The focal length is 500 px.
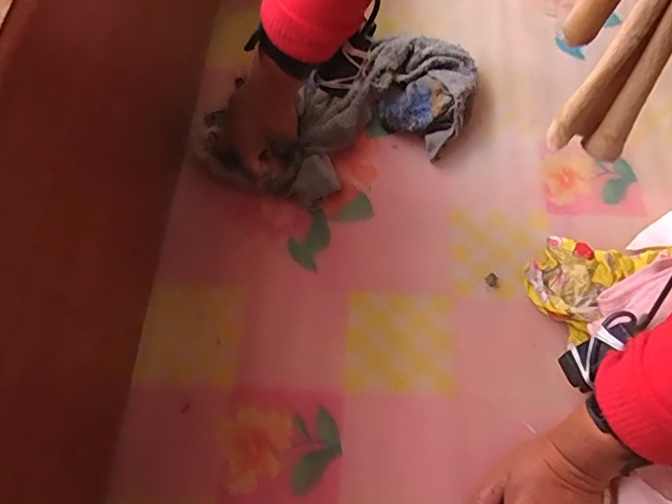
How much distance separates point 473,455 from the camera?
1.511 ft

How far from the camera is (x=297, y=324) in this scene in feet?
1.74

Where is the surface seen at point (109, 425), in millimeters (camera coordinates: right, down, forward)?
(-209, 161, 472)

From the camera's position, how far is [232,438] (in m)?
0.48

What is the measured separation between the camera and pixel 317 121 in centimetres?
59.8

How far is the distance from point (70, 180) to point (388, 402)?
337mm

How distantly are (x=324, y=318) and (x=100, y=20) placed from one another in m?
0.34

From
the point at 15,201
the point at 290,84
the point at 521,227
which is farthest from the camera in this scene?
the point at 521,227

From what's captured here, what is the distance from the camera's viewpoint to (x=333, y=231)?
0.57 meters

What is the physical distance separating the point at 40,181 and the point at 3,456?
0.19 metres

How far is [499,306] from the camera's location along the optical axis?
52.0cm

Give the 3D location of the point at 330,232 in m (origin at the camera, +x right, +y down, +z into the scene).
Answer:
(-0.005, -0.022, 0.572)

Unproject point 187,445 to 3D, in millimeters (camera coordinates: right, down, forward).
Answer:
(-139, 181, 474)

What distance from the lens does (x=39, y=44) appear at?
33.6 centimetres

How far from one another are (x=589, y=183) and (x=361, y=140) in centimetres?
27.5

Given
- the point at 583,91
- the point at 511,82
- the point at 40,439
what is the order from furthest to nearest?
the point at 511,82
the point at 40,439
the point at 583,91

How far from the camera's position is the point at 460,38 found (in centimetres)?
67.3

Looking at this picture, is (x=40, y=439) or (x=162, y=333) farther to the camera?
(x=162, y=333)

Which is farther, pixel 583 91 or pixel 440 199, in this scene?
pixel 440 199

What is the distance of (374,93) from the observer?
63.1 centimetres

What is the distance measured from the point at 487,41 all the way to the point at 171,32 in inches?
15.96

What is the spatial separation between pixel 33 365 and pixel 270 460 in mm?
216

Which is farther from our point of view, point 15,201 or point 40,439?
point 40,439
